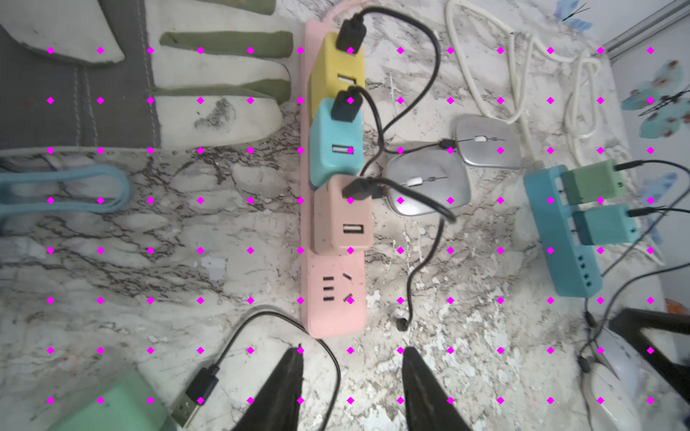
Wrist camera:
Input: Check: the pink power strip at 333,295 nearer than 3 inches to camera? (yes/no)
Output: no
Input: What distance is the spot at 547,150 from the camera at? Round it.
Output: about 15 inches
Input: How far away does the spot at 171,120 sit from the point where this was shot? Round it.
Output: about 6 inches
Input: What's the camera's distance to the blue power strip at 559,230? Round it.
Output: about 12 inches
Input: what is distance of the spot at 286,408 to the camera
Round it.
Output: about 3 inches
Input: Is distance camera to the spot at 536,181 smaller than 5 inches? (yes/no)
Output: no
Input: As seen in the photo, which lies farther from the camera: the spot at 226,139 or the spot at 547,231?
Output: the spot at 547,231
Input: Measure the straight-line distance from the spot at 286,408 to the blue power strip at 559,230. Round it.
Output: about 15 inches
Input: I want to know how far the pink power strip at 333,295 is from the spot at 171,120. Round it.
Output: about 6 inches
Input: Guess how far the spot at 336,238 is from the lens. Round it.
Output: about 5 inches
